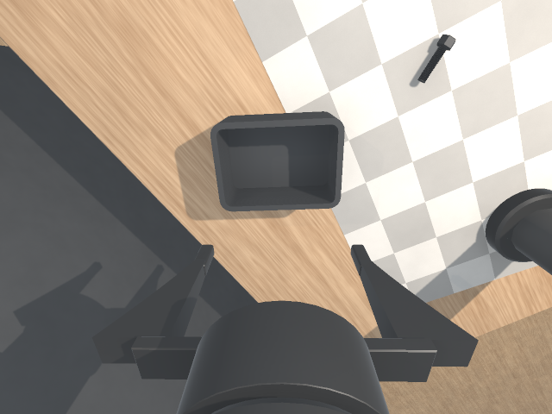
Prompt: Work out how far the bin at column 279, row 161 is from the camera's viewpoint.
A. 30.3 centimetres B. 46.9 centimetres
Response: A. 30.3 centimetres

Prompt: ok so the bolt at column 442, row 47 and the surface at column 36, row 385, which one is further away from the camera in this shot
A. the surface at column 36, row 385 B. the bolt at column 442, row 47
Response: A. the surface at column 36, row 385

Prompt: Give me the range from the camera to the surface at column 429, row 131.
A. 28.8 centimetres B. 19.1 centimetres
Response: A. 28.8 centimetres

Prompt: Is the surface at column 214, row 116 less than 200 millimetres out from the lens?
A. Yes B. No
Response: B. No

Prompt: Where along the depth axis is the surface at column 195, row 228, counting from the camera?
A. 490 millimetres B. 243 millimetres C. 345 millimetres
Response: C. 345 millimetres

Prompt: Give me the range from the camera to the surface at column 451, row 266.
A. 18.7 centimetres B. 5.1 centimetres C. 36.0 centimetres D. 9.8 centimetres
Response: C. 36.0 centimetres

